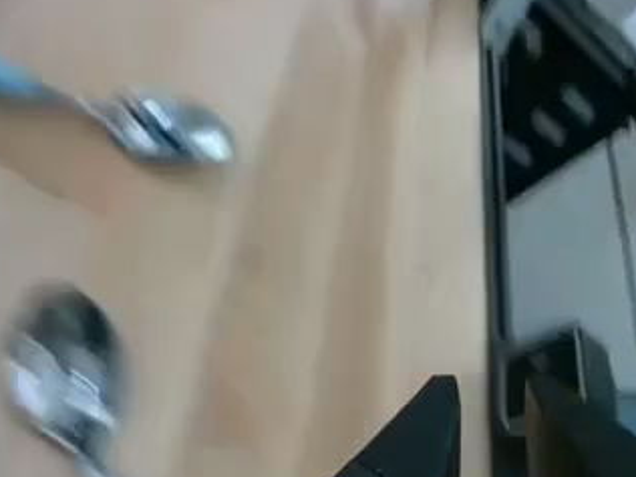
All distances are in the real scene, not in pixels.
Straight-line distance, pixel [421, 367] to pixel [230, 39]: 0.18 m.
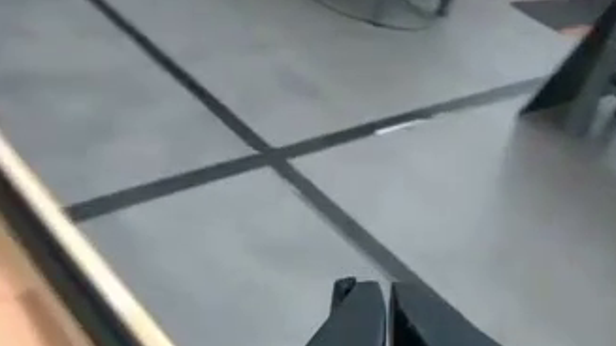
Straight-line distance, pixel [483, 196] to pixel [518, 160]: 0.37 m.
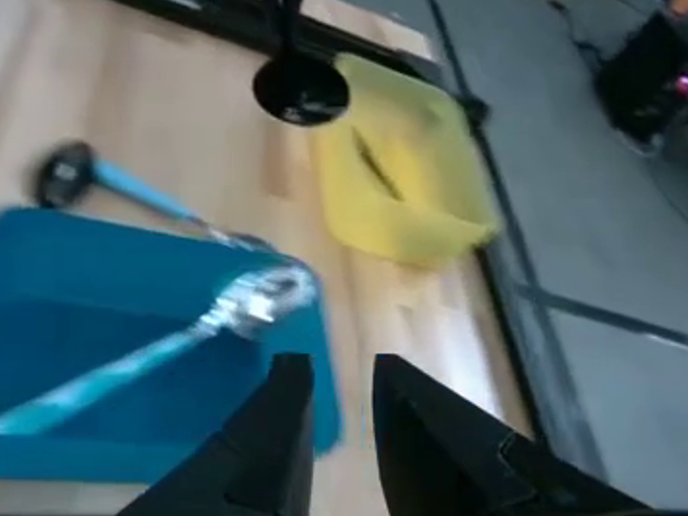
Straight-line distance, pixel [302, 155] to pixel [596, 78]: 3.54 m.
